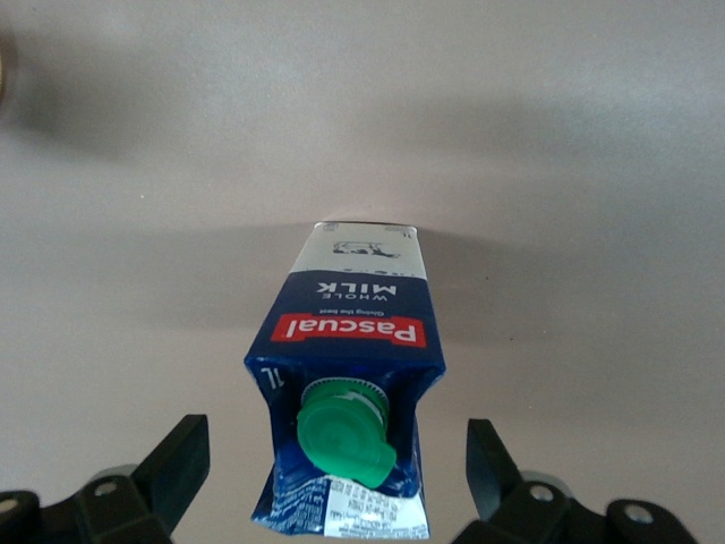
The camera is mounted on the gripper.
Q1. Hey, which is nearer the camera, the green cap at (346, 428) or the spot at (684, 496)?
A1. green cap at (346, 428)

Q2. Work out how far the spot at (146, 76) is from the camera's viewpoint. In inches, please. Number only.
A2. 11.3

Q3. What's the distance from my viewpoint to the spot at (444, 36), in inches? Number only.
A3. 10.8

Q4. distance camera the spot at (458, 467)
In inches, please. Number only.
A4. 15.6

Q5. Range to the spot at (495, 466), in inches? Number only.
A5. 4.7

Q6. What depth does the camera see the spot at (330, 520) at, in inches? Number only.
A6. 6.0

